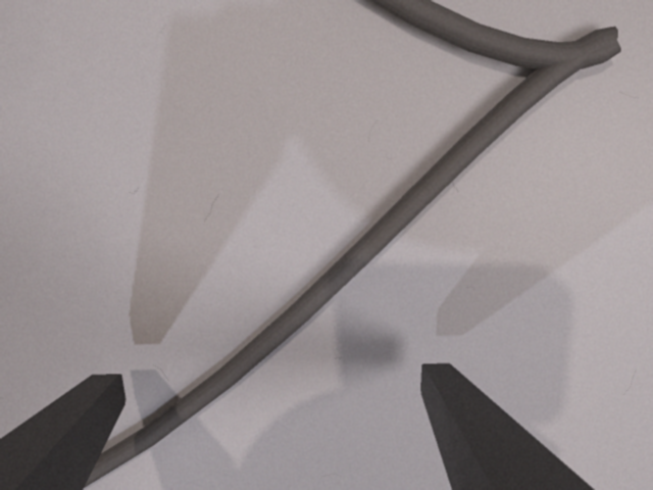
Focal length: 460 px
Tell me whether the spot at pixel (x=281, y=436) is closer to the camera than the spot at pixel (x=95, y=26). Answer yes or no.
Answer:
No.
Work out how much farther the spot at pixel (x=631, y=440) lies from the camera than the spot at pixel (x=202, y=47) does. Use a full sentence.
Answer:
The depth gap between the spot at pixel (x=202, y=47) and the farther spot at pixel (x=631, y=440) is 3.7 cm.
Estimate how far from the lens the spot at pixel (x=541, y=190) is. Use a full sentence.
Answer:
The spot at pixel (x=541, y=190) has a depth from the camera of 11.1 cm.
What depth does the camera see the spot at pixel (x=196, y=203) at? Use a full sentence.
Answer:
The camera sees the spot at pixel (x=196, y=203) at a depth of 10.9 cm.
